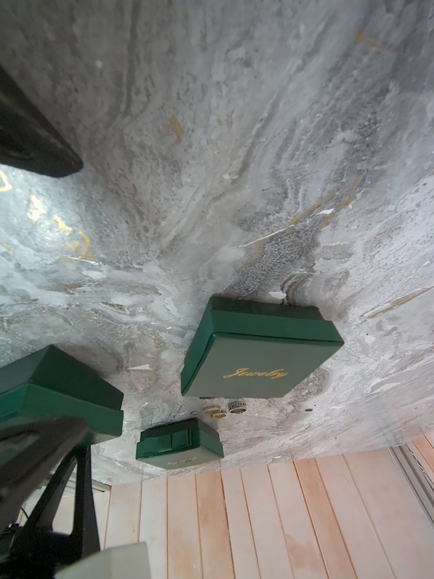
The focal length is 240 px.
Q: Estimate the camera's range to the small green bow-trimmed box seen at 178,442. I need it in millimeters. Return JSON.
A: {"value_mm": 291}
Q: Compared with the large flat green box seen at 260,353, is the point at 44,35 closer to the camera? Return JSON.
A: {"value": true}
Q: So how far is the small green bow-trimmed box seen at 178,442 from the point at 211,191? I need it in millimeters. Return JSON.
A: {"value_mm": 294}
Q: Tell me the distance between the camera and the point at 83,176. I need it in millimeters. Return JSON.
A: {"value_mm": 104}
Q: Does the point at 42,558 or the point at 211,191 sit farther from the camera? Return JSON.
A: {"value": "point at 42,558"}
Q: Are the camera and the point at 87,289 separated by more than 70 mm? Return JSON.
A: {"value": true}
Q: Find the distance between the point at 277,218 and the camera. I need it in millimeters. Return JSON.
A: {"value_mm": 129}
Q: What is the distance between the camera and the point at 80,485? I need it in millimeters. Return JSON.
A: {"value_mm": 183}
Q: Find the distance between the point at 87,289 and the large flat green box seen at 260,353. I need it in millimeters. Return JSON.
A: {"value_mm": 107}
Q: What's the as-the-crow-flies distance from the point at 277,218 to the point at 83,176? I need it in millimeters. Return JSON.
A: {"value_mm": 87}
